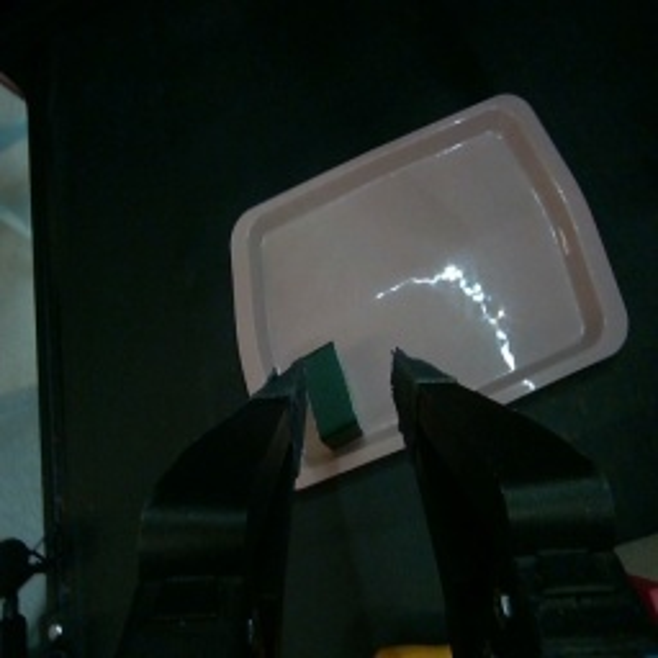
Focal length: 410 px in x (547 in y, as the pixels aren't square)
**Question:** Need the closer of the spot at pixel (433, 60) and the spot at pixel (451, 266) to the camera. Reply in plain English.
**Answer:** Pretty sure it's the spot at pixel (451, 266).

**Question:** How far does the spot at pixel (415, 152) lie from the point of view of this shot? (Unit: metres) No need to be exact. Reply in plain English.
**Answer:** Looks like 0.28 meters.

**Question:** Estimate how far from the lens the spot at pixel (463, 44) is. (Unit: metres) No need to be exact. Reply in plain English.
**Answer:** I'd estimate 0.31 meters.

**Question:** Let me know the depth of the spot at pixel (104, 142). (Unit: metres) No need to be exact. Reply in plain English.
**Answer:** That's 0.35 meters.

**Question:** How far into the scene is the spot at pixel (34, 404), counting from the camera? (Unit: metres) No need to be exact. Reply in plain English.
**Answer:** 0.28 meters, roughly.

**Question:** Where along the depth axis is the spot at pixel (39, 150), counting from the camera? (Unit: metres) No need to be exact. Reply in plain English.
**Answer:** Depth: 0.36 meters.

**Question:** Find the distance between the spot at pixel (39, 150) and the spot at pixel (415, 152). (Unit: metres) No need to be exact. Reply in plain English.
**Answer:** About 0.33 meters apart.

